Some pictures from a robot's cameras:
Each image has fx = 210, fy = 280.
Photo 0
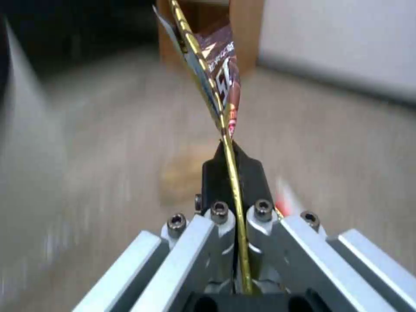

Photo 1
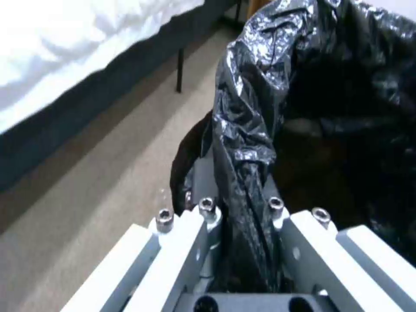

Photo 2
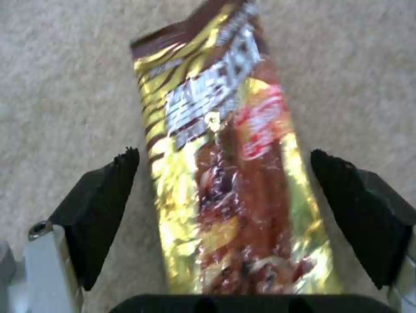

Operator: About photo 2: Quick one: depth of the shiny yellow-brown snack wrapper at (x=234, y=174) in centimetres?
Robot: 11.2 cm
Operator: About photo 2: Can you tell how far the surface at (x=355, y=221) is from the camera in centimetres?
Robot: 9.2 cm
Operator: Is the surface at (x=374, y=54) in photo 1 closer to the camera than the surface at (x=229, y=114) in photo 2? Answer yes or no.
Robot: no
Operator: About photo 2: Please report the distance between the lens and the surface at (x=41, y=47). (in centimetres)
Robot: 17.2 cm
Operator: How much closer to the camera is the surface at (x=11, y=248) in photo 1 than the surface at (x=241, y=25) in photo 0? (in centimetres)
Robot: 39.9 cm
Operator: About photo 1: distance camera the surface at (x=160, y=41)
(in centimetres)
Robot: 69.6 cm
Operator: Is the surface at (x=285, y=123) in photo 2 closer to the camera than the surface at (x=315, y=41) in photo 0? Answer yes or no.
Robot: yes
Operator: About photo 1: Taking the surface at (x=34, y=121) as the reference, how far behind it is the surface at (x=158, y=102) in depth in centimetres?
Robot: 57.0 cm
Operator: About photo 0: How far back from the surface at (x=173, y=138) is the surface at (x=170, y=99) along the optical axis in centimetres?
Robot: 19.9 cm
